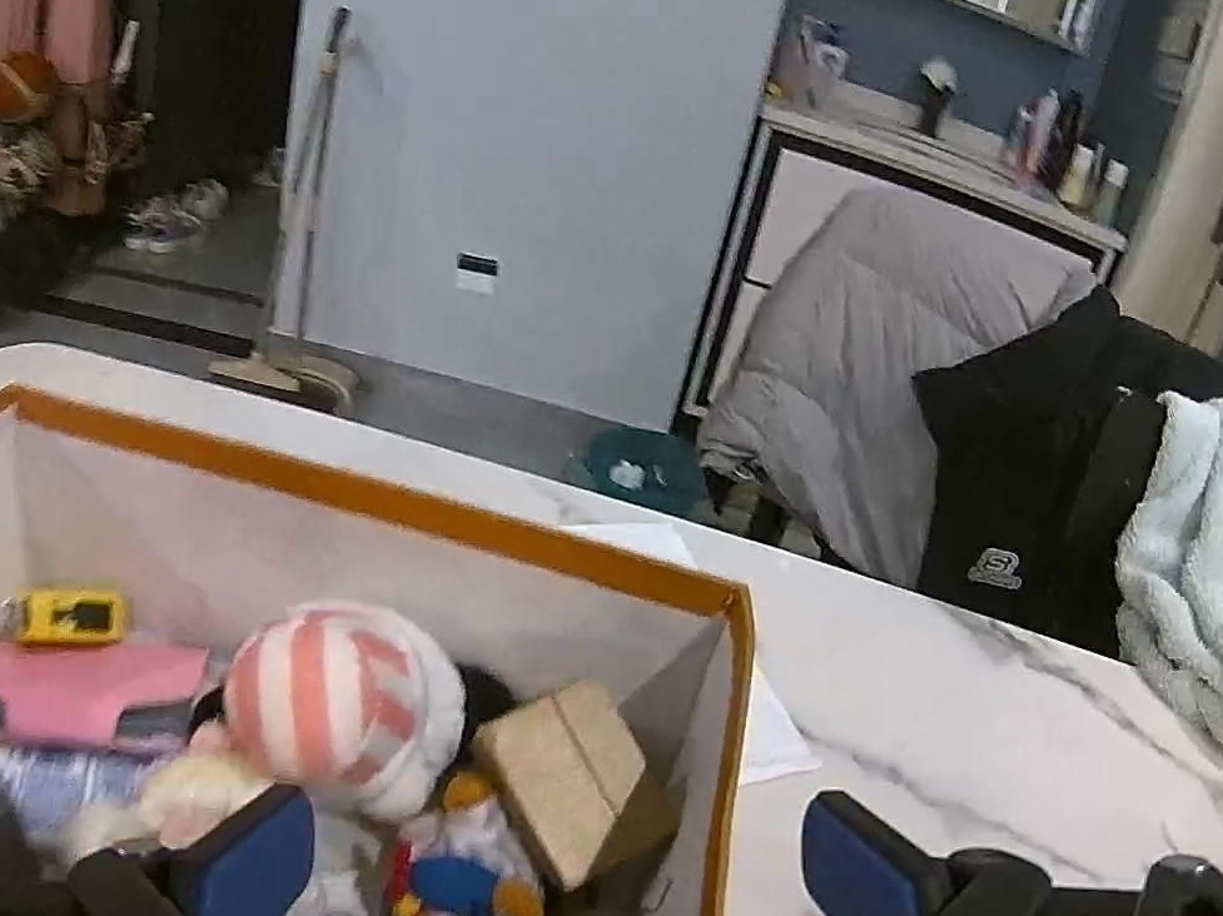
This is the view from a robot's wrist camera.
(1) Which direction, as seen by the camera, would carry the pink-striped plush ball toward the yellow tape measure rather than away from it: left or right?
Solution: left
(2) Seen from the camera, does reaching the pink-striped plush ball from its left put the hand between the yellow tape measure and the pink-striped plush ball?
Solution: yes
